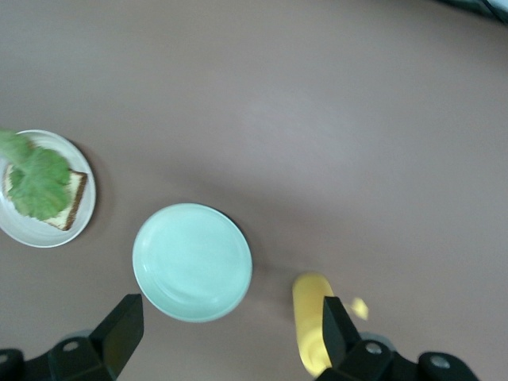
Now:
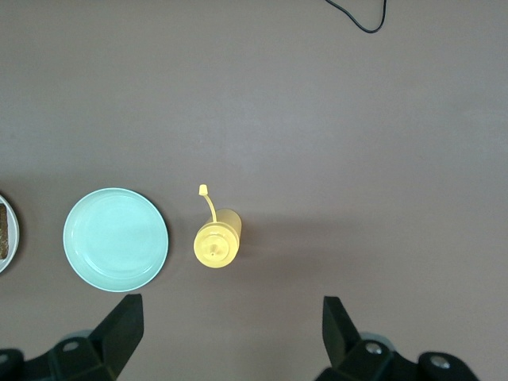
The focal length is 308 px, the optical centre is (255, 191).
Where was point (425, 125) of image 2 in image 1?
out of view
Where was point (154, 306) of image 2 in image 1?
[200, 339]
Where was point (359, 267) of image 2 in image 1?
out of view
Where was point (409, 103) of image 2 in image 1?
out of view
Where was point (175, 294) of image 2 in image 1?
[227, 337]
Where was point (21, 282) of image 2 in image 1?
[74, 259]
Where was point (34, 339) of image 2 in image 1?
[66, 319]
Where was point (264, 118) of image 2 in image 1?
[405, 196]
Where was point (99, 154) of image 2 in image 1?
[206, 161]
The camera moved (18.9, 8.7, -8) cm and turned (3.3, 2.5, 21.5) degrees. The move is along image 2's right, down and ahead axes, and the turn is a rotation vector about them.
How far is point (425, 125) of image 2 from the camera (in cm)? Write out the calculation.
Same point in image 1: out of view, so can't triangulate
Depth ≈ 56.9 cm
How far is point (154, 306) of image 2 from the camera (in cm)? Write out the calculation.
Same point in image 1: (200, 339)
Lens distortion: small
Corrected for the turn = (200, 339) rotated by (-3.3, -2.5, -21.5) degrees = (248, 375)
Parallax in x = 248 − 154 = 94 px
Pixels from centre = 248 − 255 = -7 px
Depth = (focal length × move right − pixels from centre × move ahead) / parallax = (308 × 18.9 − (-7) × (-8)) / 94 = (5821.2 − 56) / 94 = 5765.2 / 94 = 61.3 cm
